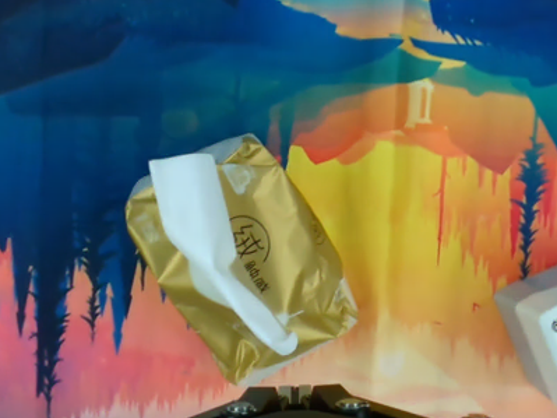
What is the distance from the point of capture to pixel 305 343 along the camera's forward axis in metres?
0.355

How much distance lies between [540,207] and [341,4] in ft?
0.603

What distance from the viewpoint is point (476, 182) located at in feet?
1.342

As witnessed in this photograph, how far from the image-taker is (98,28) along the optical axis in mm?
399

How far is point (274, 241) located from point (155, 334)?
0.115 metres

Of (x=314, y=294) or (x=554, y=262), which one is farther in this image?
(x=554, y=262)

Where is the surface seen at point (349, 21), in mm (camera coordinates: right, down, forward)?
(45, -117, 400)

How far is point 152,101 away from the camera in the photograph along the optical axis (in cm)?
40.2

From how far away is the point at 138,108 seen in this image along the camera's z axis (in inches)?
15.82

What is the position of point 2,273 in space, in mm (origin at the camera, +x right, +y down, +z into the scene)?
(-175, 41, 406)

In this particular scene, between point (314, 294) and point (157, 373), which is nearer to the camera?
point (314, 294)

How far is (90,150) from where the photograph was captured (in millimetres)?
403

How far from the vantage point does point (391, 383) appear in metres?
0.414

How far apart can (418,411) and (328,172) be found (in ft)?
0.561

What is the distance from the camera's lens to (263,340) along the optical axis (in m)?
0.335

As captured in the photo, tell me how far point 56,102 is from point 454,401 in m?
0.322

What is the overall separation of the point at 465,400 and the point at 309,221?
17.0 centimetres

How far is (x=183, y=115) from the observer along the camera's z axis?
0.402 metres

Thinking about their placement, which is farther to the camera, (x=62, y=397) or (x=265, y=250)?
(x=62, y=397)

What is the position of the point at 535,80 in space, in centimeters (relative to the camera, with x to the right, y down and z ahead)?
(16.5, -8.3, 40.6)

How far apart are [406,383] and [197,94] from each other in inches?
9.17
